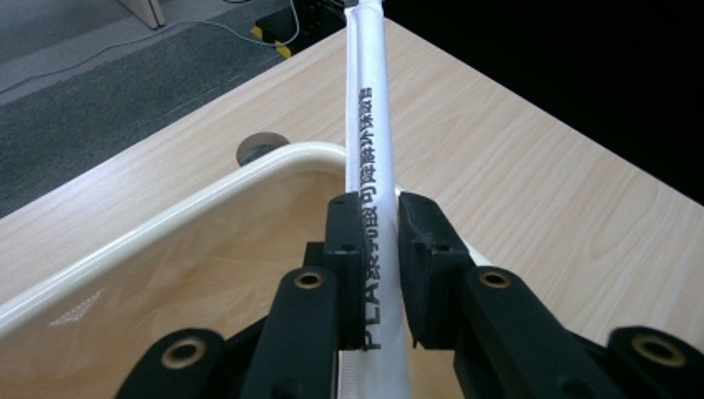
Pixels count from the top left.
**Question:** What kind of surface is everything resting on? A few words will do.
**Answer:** A light wood-grain tabletop

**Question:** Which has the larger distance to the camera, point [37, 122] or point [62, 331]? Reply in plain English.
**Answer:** Point [37, 122], it's more distant.

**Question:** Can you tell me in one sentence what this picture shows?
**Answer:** A black two-fingered gripper holds a straw in a white printed wrapper over a cream-coloured bin or tray on a light wood-grain table.

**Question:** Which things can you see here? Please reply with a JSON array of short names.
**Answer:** ["black gripper", "straw in a white printed wrapper", "cream-coloured bin or tray", "wood-grain table", "grey carpet", "pale cable"]

